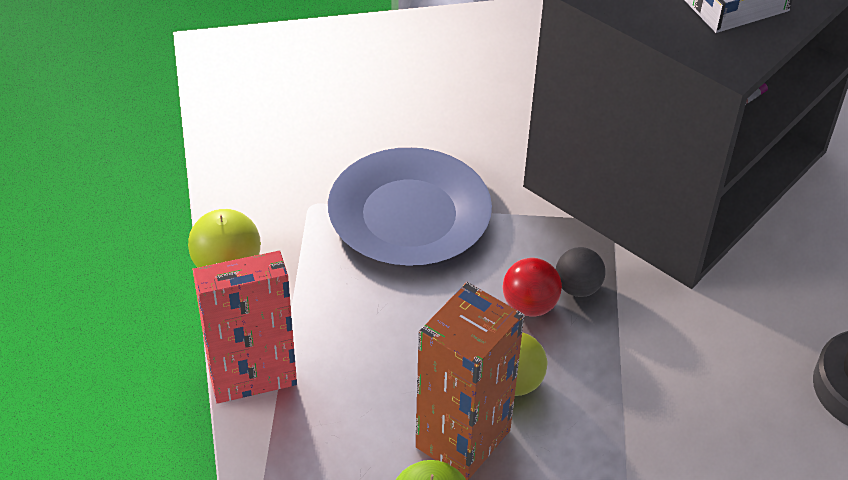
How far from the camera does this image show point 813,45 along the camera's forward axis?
63.54 inches

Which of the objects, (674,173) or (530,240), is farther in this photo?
(530,240)

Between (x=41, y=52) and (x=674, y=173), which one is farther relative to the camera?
(x=41, y=52)

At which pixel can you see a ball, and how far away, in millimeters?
[581,271], 1499 millimeters

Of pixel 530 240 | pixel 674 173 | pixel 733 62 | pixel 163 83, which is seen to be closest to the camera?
pixel 733 62

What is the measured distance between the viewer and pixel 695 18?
4.641 ft

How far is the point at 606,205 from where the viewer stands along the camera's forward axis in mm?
1571

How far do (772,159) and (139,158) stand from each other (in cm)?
160.7

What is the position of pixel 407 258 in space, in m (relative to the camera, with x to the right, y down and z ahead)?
(-0.019, 0.022, 1.554)

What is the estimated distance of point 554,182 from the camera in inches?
63.51

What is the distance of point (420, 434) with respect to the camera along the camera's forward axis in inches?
53.95

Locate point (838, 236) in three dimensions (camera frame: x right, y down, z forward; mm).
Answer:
(503, -4, 1614)

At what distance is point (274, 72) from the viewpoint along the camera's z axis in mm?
1798

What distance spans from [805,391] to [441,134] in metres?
0.565

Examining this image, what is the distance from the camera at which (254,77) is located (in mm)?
1790

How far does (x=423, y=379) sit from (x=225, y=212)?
356mm

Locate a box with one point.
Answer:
[247,325]

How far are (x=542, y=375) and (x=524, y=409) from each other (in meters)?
0.045

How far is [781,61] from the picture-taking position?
4.510 feet
